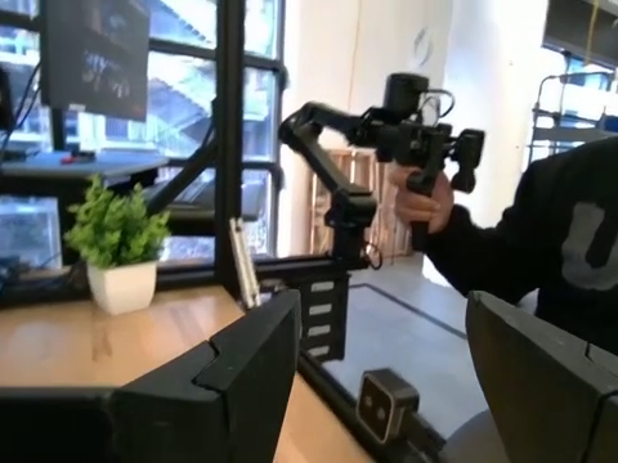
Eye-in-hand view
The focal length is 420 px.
Prompt: i need the depth for pixel (159, 136)
(in centimeters)
Response: I'd estimate 330.5 centimeters.

Prompt: Compute the norm of the vector from pixel (475, 95) to pixel (504, 347). (in centimeters)
Response: Around 342.3 centimeters, point to point.

Prompt: Can you tell how far pixel (475, 95) is from the camera, in centimeters?
Response: Roughly 309.1 centimeters from the viewpoint.

Prompt: In this photo, does pixel (54, 153) lie less than 48 centimeters from the point the shot was taken from?
Response: No.

Prompt: Kindly provide the distance between pixel (159, 136) and pixel (205, 283). (in centimeters)
Response: Best guess: 289.6 centimeters.

